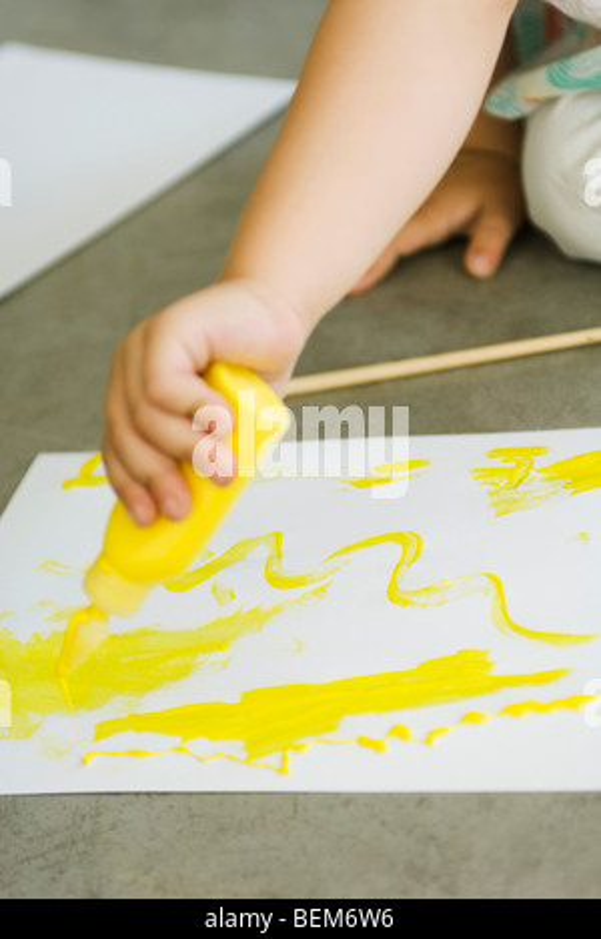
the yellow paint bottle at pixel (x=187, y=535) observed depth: 689 mm
